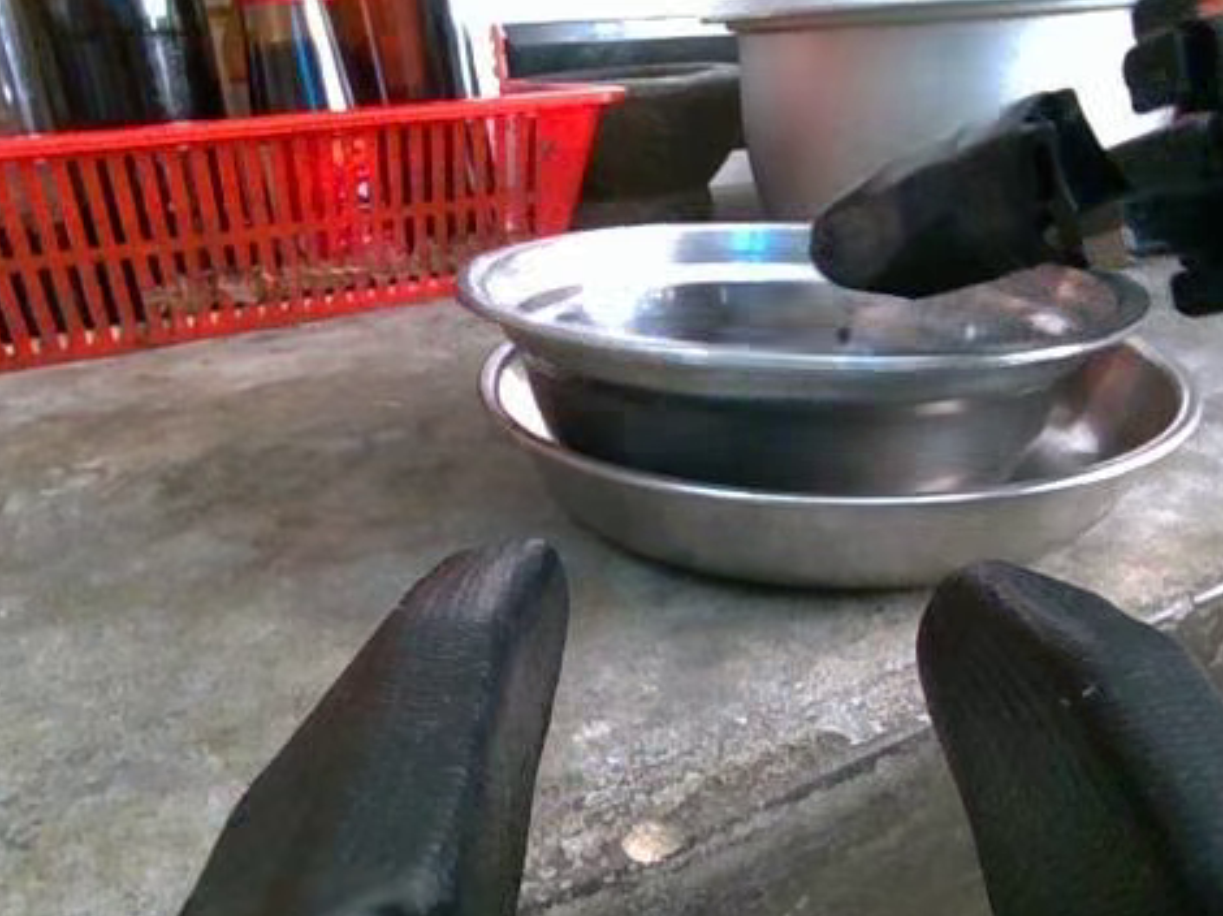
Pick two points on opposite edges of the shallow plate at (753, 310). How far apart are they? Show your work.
Physical size ≈ 13.3 cm
Opposite edges: (463, 299), (1134, 326)
Size in pixels = √((1134 - 463)² + (326 - 299)²) = 672 px
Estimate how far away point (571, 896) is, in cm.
14.7
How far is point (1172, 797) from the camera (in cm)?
6.2
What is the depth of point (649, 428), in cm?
20.1
